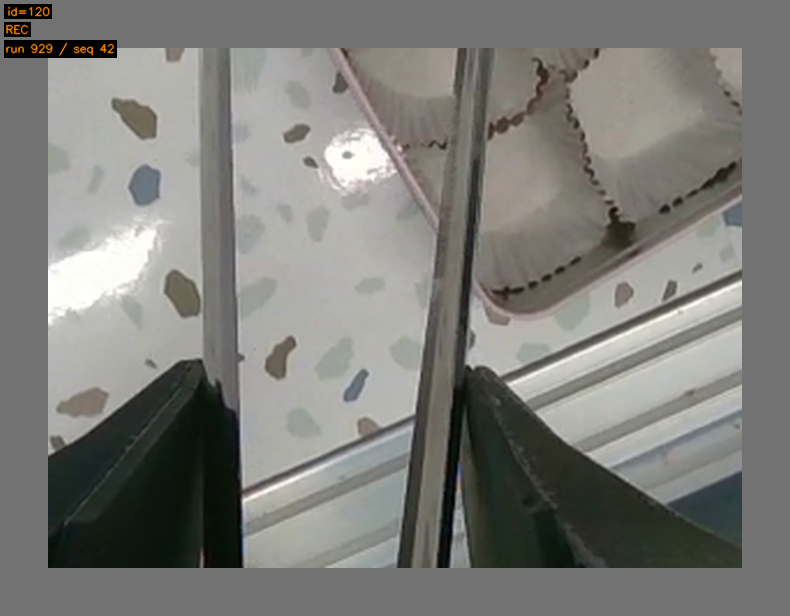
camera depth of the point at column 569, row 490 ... 9.3 centimeters
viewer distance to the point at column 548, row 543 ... 7.9 centimeters
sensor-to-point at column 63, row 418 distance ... 36.7 centimeters
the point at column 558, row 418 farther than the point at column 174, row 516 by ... 28.2 centimeters
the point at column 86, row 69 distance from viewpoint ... 31.9 centimeters
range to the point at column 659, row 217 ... 33.7 centimeters
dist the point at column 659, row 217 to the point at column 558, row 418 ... 10.5 centimeters
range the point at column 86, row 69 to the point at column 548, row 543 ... 29.1 centimeters
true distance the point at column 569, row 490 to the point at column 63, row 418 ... 31.5 centimeters
